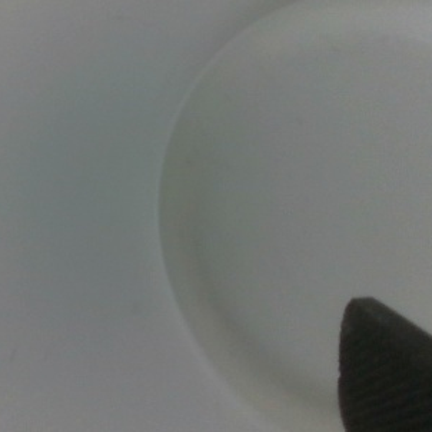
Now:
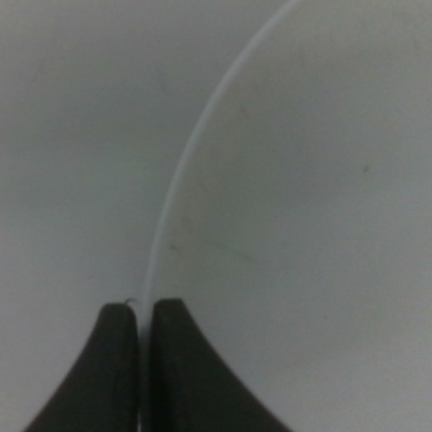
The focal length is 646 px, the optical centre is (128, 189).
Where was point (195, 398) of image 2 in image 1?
on the gripper
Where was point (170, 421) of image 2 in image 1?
on the gripper
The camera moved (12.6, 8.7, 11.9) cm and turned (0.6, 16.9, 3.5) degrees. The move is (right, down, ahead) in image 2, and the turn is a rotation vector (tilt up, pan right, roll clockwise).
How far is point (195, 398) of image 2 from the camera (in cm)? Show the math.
Same point in image 1: it moves with the camera, so can't triangulate
Estimated depth: about 8.3 cm
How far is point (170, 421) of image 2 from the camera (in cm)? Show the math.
Same point in image 1: it moves with the camera, so can't triangulate
Estimated depth: about 8.7 cm
